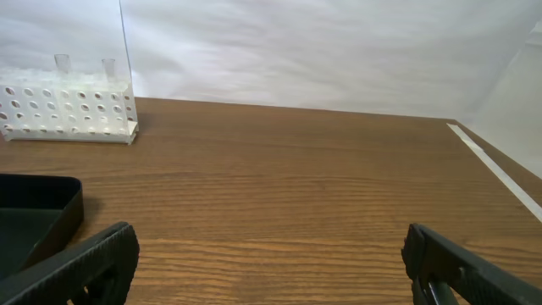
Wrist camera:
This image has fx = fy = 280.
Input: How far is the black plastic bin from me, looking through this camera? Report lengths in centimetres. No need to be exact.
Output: 30 cm
